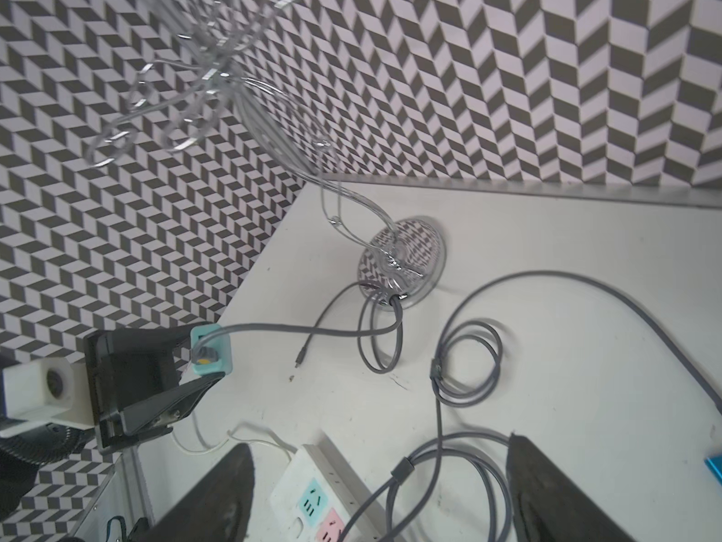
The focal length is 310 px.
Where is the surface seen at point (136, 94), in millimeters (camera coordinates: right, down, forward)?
(-412, -301, 563)

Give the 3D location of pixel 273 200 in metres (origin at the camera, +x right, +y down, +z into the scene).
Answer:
(-0.230, -0.173, 0.813)

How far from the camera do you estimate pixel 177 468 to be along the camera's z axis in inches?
20.18

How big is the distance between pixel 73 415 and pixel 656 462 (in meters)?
0.457

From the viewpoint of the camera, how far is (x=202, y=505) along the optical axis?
6.8 centimetres

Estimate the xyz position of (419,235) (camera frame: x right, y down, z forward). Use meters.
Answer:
(0.089, -0.049, 0.464)

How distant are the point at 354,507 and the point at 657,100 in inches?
17.91

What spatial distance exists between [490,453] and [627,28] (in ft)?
1.140

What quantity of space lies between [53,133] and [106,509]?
2.096 ft

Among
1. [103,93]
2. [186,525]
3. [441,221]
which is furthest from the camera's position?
[103,93]

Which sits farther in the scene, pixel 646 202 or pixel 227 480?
pixel 646 202

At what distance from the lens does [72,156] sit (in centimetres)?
52.5

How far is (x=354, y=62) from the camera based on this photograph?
1.341 ft

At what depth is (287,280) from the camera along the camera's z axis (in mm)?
609

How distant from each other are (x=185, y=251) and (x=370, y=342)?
0.506m

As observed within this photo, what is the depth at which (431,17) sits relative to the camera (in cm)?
31.2

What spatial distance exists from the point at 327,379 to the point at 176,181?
520 millimetres

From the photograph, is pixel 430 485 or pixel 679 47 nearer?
pixel 679 47

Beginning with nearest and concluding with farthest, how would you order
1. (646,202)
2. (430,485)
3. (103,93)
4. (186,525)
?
1. (186,525)
2. (430,485)
3. (646,202)
4. (103,93)

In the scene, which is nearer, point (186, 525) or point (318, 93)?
point (186, 525)

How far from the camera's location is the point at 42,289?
0.533m

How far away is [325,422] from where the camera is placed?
40.5cm

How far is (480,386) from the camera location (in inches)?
12.92
